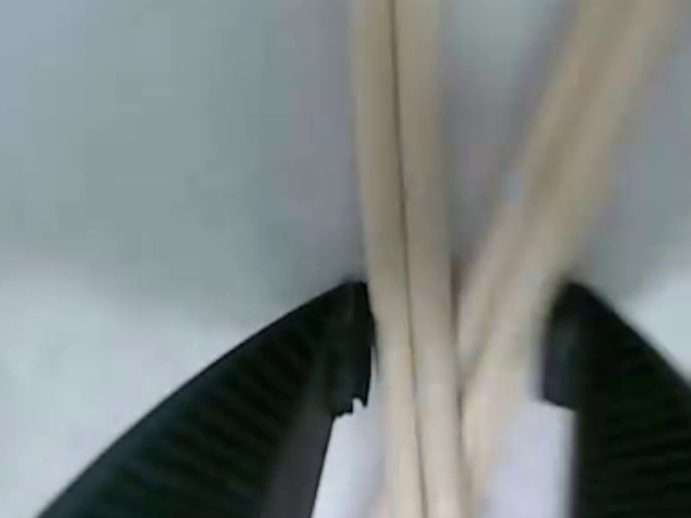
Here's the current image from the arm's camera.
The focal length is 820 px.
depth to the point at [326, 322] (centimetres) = 12.4
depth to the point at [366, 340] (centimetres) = 13.7
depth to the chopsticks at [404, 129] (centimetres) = 12.5
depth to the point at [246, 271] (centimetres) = 14.0
